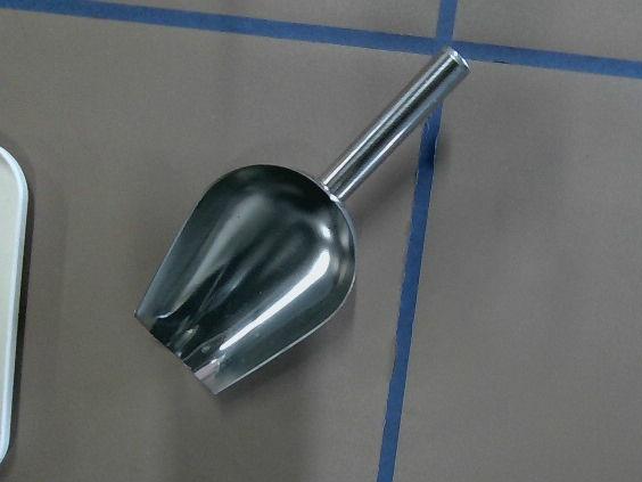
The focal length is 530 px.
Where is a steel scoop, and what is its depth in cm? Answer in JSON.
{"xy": [256, 274], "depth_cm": 28.4}
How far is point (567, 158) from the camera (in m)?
0.302
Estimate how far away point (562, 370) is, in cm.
31.4
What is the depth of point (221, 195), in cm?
27.1
